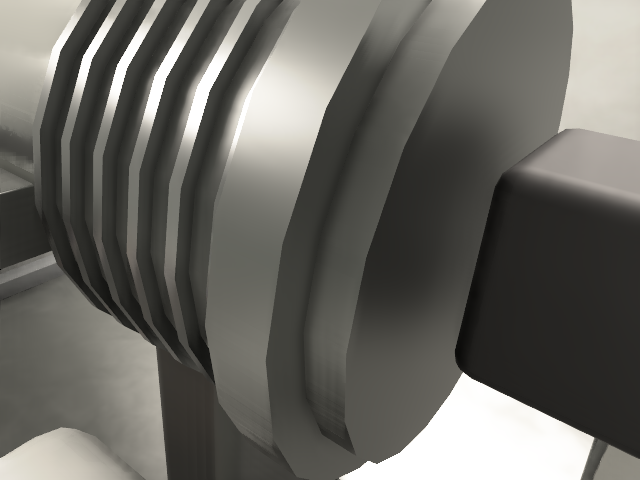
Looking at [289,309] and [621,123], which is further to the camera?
[621,123]

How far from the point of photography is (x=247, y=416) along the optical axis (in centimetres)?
24.6

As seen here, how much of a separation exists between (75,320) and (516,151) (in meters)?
0.763

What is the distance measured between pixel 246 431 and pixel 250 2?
21.1 centimetres

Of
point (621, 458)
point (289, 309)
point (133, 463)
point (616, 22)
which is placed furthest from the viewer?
point (616, 22)

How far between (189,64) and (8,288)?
0.806 metres

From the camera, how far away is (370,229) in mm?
204

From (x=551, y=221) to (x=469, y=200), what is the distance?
0.056 metres

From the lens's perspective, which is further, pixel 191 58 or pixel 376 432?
pixel 376 432

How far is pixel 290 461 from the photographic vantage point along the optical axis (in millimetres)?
265

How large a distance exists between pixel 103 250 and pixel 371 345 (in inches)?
6.31

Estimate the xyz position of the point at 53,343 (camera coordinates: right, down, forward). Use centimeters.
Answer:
(-40.7, 15.8, 80.6)

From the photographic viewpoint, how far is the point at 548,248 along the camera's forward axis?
246 millimetres

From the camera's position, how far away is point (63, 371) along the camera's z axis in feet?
2.478

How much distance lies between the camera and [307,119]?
19.2 cm

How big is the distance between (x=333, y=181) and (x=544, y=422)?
0.672 meters

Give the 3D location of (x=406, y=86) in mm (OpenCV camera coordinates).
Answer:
(34, -60, 208)

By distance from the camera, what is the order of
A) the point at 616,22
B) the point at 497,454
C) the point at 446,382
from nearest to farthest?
the point at 446,382, the point at 497,454, the point at 616,22

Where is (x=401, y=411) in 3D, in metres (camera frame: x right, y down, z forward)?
(0.049, 0.104, 0.319)

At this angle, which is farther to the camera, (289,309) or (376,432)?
(376,432)

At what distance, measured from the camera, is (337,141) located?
202 millimetres

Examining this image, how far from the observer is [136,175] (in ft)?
0.855

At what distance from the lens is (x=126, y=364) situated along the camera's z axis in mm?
777
